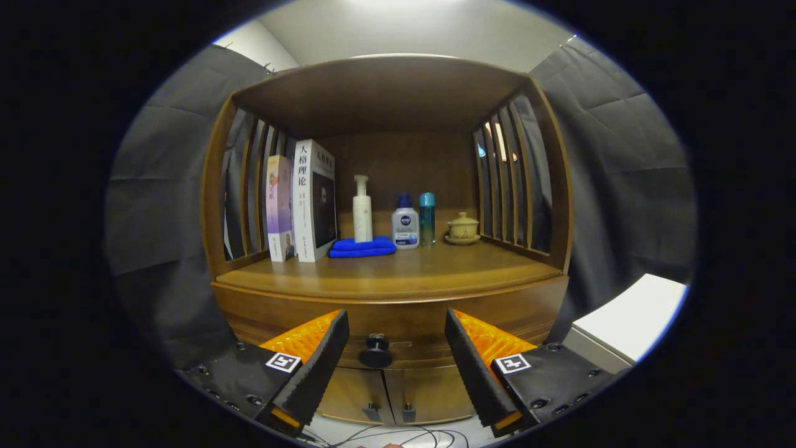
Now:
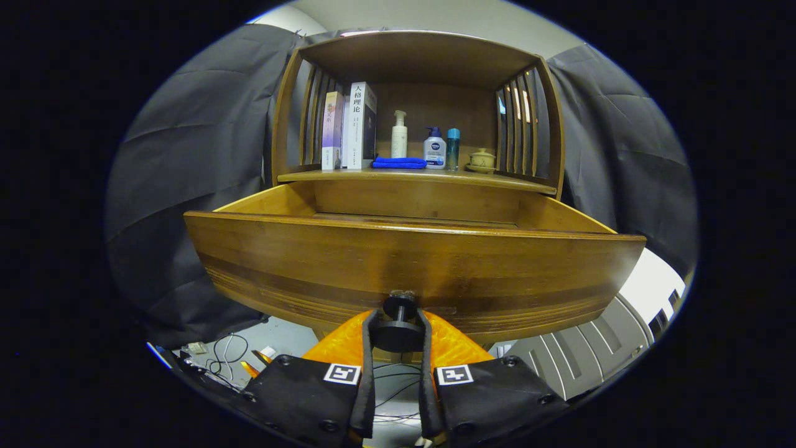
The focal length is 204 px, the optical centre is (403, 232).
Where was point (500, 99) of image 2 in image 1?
[480, 142]
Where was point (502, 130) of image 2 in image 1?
[485, 184]
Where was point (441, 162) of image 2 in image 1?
[414, 239]
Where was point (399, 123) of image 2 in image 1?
[361, 192]
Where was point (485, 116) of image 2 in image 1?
[462, 166]
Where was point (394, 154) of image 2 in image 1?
[357, 235]
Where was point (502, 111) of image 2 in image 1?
[483, 157]
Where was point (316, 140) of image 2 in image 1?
[262, 221]
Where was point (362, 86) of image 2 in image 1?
[308, 146]
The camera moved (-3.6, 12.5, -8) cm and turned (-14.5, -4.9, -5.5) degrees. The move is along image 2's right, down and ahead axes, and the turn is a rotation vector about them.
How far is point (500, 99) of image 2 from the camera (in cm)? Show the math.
Match in image 1: (480, 142)
Lens distortion: too large to triangulate
Depth by eye: about 46.9 cm
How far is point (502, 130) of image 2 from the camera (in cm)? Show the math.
Match in image 1: (485, 184)
Lens distortion: too large to triangulate
Depth by eye: about 52.0 cm
